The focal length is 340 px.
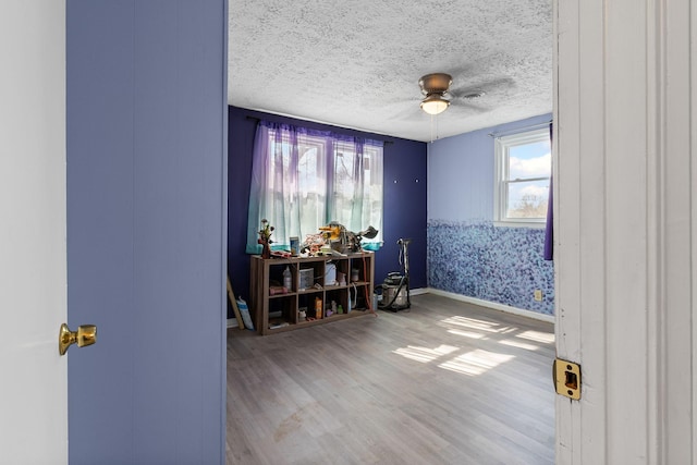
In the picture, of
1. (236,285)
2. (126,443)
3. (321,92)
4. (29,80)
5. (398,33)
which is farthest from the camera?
(236,285)

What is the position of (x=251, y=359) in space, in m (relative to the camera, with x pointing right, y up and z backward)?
(-0.80, -1.05, -2.84)

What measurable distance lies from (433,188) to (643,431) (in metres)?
5.03

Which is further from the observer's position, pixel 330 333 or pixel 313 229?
pixel 313 229

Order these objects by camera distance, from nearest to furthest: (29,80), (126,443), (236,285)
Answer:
(29,80), (126,443), (236,285)

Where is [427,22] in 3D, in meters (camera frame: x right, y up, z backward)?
(0.48, 1.27, -2.08)

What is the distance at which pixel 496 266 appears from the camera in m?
4.48

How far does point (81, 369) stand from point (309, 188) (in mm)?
3399

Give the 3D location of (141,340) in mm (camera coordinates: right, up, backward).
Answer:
(-647, -336, -1072)

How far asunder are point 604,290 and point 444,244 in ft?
15.7

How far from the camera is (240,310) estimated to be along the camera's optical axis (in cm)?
367

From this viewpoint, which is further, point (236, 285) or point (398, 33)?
point (236, 285)

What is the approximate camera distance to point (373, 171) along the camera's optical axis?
4824mm

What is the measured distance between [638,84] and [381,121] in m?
3.94

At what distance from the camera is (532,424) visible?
6.41ft

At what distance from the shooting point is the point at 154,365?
1097 millimetres

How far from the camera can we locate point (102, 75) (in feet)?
3.26

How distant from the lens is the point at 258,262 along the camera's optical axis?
11.9 feet

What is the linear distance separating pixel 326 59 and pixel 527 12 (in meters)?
1.34

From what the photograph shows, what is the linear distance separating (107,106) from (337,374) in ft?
7.27

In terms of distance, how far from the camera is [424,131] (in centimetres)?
471

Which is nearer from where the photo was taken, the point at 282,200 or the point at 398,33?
the point at 398,33

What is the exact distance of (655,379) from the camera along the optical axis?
47 cm
